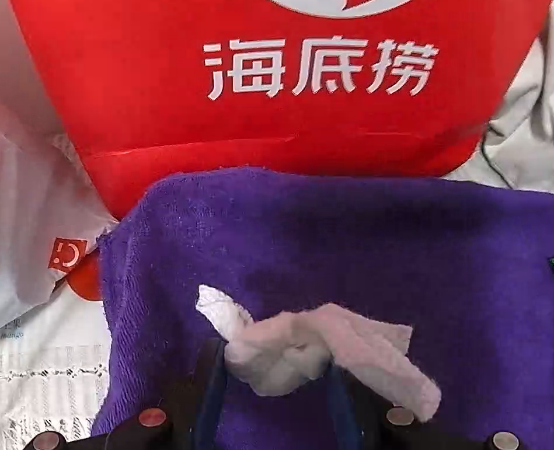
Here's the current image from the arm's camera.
Question: i need the depth for the spot at pixel 194,291
Round it.
Answer: It's about 15 centimetres away.

Question: What's farther from the viewpoint: the purple towel located at 397,274 or the red paper bag located at 281,17?
Answer: The purple towel is the farther one.

Question: How far does the camera sit from the spot at pixel 59,437? Round it.
Answer: Roughly 6 centimetres from the viewpoint.

Question: 8 centimetres: is the spot at pixel 378,110 farther than that from the camera?
Answer: yep

Question: So how far is the purple towel located at 397,274 from the red paper bag located at 281,17? Round it.
Answer: Roughly 13 centimetres.

Question: camera to the spot at pixel 176,379 longer than camera to the spot at pixel 361,122?
Answer: nope

Question: Which sits closer to the camera, the spot at pixel 243,66 or the spot at pixel 483,173, in this frame?
Answer: The spot at pixel 243,66 is closer.

Question: Give the 3D distance separating the spot at pixel 243,66 and the spot at pixel 361,122. Round it.
Answer: Around 6 centimetres.

